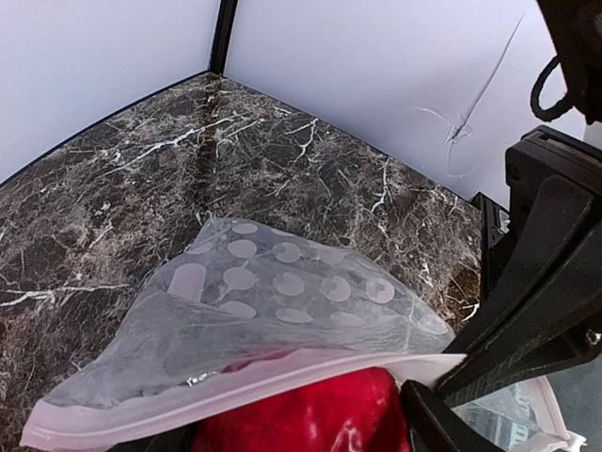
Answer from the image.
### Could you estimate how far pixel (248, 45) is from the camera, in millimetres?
694 mm.

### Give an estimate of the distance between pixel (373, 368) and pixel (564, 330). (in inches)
2.3 in.

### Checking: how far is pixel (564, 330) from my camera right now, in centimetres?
6.6 cm.

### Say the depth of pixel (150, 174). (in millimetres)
434 mm.

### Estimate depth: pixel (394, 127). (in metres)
0.673 m.

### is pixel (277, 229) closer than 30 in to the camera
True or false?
True.

